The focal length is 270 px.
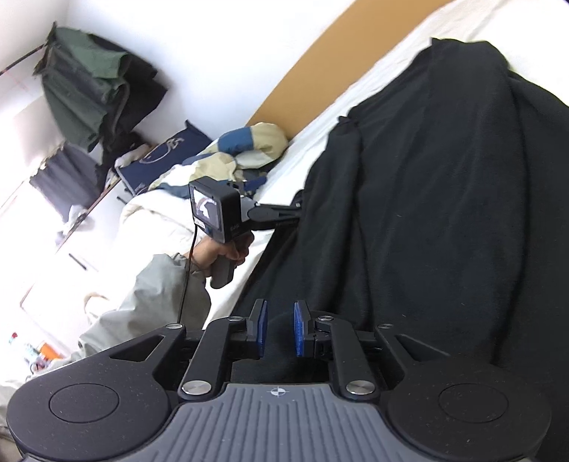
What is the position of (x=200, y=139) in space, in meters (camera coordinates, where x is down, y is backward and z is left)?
(-0.528, -1.482, 0.478)

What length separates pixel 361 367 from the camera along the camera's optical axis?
6.3 centimetres

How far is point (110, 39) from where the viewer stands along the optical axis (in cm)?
105.5

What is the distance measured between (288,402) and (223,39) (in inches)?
50.75

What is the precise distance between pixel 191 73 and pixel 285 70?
0.503 meters

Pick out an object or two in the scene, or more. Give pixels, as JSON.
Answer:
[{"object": "grey sleeve", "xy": [149, 301]}, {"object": "large black garment", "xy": [451, 197]}]

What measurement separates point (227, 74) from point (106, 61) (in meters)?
0.621

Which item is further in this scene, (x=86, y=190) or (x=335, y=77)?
(x=86, y=190)

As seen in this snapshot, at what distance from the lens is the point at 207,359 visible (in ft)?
0.219

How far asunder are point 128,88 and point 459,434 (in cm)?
158.5

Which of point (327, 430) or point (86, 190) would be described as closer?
point (327, 430)

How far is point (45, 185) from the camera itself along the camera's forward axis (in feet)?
4.592

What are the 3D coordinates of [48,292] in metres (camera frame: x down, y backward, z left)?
(0.327, -1.081, 1.297)

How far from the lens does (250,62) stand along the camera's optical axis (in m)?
1.033

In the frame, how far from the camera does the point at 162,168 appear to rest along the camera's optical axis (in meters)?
1.334

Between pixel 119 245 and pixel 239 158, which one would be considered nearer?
pixel 119 245

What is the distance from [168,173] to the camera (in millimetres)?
1035

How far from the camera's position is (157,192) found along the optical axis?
0.972 metres
